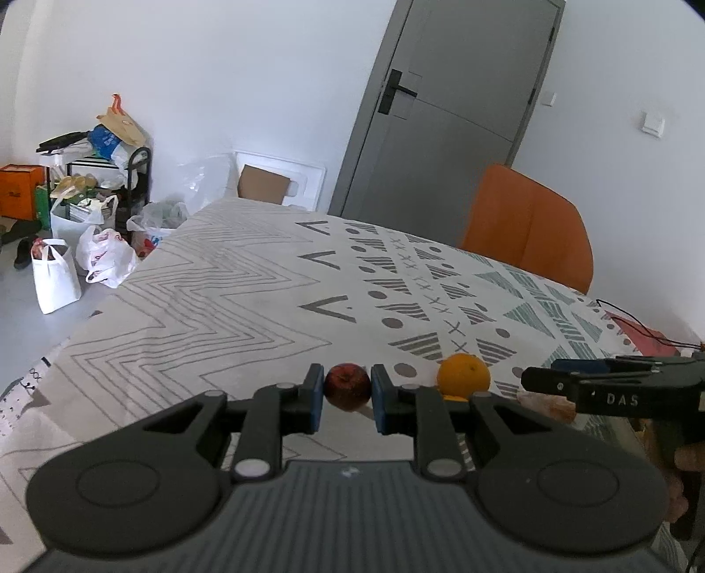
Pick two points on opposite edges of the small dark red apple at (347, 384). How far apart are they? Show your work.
Actual span ≈ 2.1 cm
Endpoints: (347, 362), (347, 411)
Span in the image = 411 - 362 = 49 px
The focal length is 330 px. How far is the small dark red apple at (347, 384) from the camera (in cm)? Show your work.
Depth = focal length · actual span / span in the image = 330 · 2.1 / 49 = 14.1 cm
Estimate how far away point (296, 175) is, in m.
1.546
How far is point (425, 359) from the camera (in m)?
0.252
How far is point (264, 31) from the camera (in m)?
1.135
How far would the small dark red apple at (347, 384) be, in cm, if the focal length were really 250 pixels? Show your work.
Depth = focal length · actual span / span in the image = 250 · 2.1 / 49 = 10.7 cm
